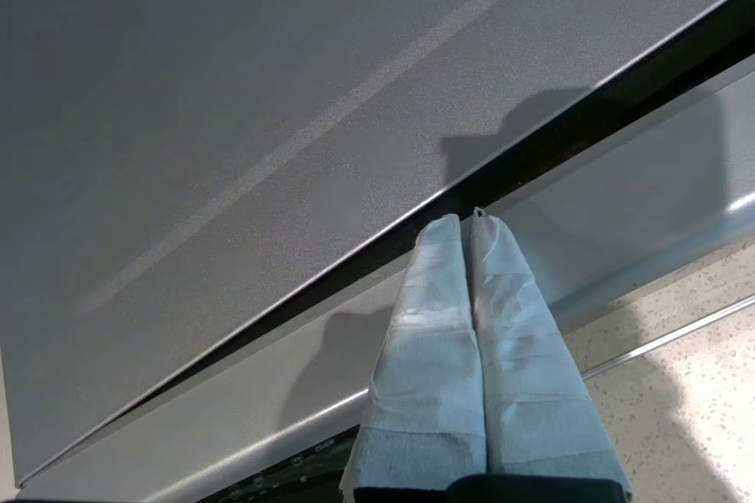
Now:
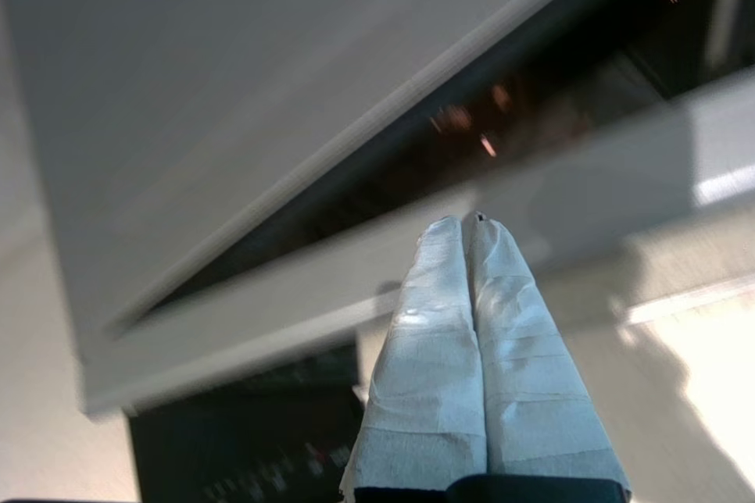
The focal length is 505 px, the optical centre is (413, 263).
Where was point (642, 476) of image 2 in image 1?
out of view
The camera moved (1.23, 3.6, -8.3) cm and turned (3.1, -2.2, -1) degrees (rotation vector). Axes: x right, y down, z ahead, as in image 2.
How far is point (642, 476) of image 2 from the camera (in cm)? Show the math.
Same point in image 1: out of view, so can't triangulate
Estimated depth ≈ 38.0 cm
